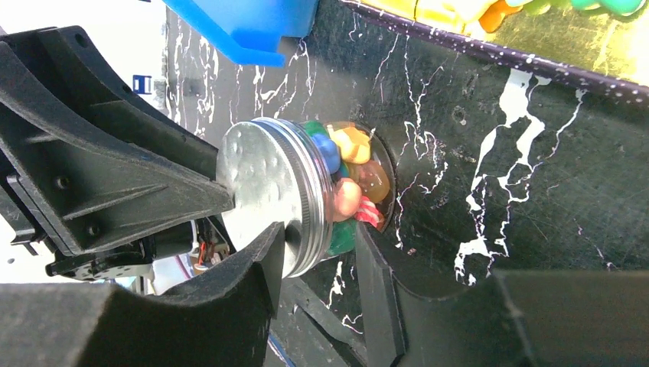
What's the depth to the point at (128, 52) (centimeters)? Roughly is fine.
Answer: It's 43 cm away.
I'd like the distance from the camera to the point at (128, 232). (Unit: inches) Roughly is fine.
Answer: Looks like 7 in.
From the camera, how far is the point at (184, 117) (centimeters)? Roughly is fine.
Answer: That's 44 cm.
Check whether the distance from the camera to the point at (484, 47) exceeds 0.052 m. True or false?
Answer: true
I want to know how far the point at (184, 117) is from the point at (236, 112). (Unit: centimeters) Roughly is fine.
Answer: Best guess: 16 cm.
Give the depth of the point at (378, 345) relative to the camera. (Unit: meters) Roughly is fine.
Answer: That's 0.09 m.
